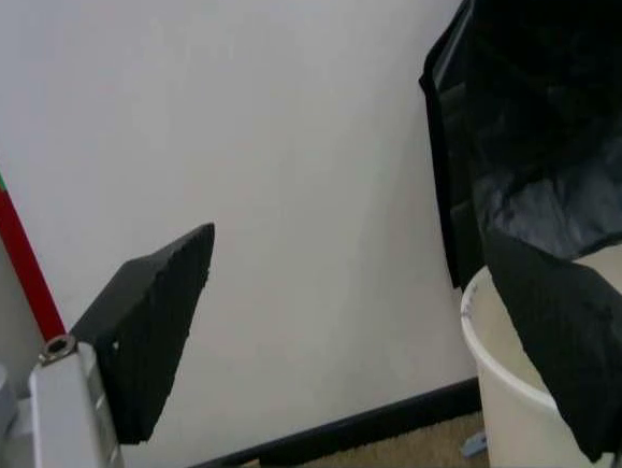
Of the spot at [520, 399] and the spot at [544, 281], which sits deeper in the scene?
The spot at [520, 399]
Of the spot at [385, 197] and the spot at [402, 390], which sits deeper in the scene?
The spot at [402, 390]
What's the depth of the spot at [199, 131] in this frame?
19.9 inches
